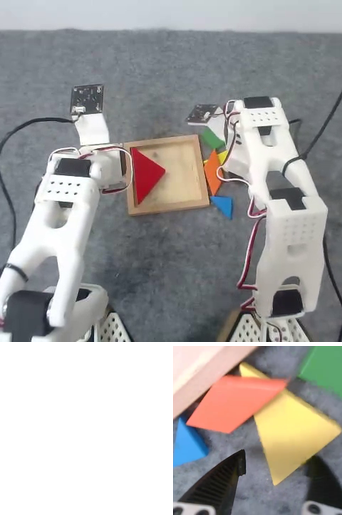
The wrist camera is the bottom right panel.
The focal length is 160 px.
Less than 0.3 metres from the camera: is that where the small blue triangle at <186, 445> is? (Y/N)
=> Y
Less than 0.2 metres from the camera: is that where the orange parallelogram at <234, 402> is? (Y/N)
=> Y
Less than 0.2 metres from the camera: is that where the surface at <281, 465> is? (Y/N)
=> Y
